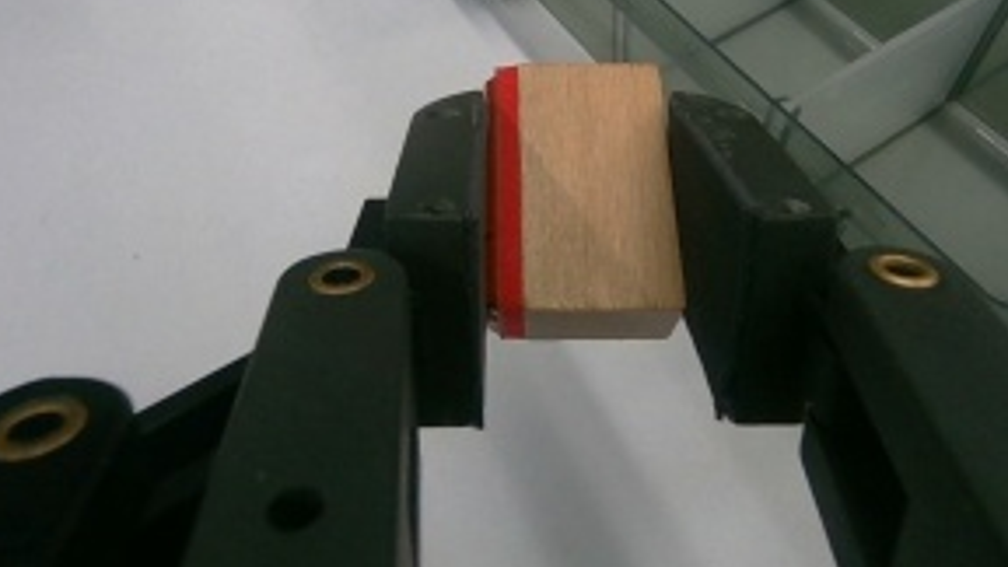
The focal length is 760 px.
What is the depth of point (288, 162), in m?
0.19
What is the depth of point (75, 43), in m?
0.22
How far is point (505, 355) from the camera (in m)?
0.16
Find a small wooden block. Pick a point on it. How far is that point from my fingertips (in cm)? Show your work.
Where the fingertips would meet: pixel (584, 218), depth ≈ 11.2 cm
Small wooden block: pixel (589, 204), depth ≈ 9.7 cm
Ahead = object depth − fingertip depth = 9.7 − 11.2 = -1.5 cm
Right of the fingertips ≈ -0.1 cm
Down from the fingertips ≈ -0.3 cm
Distance = √(ahead² + right² + down²) = √((-1.5)² + (-0.1)² + (-0.3)²) = 1.5 cm
